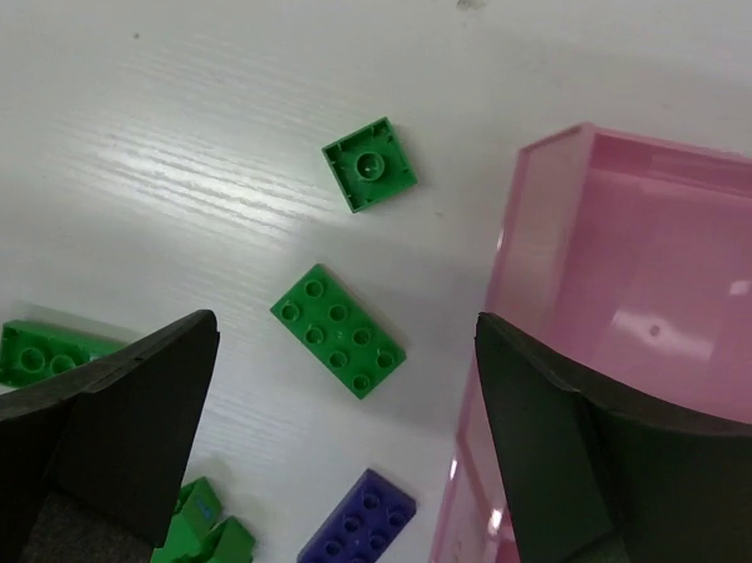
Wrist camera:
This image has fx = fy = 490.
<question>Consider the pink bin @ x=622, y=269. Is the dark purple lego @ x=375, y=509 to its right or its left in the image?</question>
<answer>Left.</answer>
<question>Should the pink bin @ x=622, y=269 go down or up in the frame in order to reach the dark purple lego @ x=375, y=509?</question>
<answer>Down.</answer>
